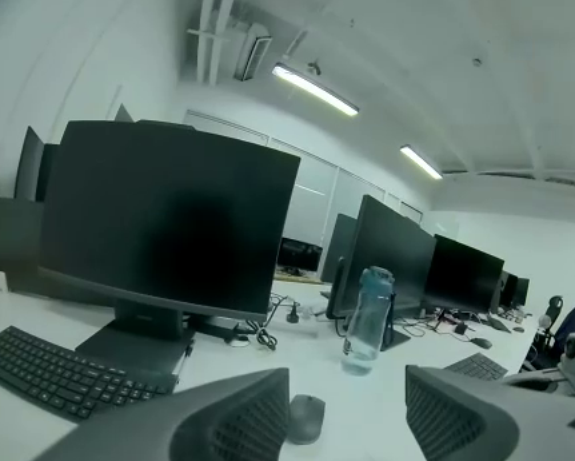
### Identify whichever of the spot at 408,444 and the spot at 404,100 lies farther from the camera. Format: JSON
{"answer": "spot at 404,100"}

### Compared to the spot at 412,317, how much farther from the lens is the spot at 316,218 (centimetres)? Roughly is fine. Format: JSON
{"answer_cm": 232}

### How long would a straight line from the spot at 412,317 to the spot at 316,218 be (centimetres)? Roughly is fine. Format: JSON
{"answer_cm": 242}

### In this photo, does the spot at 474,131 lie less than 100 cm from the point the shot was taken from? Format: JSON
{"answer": false}

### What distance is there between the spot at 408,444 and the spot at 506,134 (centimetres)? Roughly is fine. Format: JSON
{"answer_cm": 426}

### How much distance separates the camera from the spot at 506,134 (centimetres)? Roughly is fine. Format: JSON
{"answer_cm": 201}

